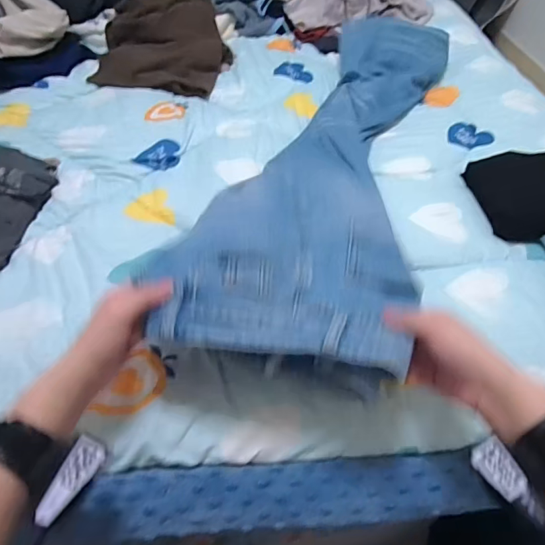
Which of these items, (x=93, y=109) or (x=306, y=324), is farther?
(x=93, y=109)

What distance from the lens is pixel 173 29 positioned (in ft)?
3.293

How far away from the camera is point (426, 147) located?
32.32 inches

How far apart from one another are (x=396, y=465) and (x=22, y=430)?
14.07 inches

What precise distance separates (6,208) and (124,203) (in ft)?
0.519

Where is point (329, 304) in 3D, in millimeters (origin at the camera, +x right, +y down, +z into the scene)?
(58, 32, 460)

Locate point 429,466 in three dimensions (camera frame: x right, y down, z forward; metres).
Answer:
(0.165, 0.204, 0.481)

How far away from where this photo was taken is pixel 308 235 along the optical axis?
1.724ft

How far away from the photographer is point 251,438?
480 millimetres

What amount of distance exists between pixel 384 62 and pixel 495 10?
5.128 feet

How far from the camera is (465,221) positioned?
2.234 feet

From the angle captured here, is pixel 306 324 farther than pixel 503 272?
No

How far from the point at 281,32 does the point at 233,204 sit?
0.793m

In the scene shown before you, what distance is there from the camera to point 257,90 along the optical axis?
92.8 cm

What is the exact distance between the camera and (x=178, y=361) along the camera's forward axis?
51.6cm

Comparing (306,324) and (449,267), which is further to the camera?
(449,267)

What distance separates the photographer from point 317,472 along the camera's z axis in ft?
1.558

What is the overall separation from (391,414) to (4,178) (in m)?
0.621

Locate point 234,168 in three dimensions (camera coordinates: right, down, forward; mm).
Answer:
(-63, -171, 746)

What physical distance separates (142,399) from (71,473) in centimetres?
12.6

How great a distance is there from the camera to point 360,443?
481 mm

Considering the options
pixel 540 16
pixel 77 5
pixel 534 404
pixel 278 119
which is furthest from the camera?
pixel 540 16

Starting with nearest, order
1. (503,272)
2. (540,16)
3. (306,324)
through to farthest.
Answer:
(306,324) → (503,272) → (540,16)
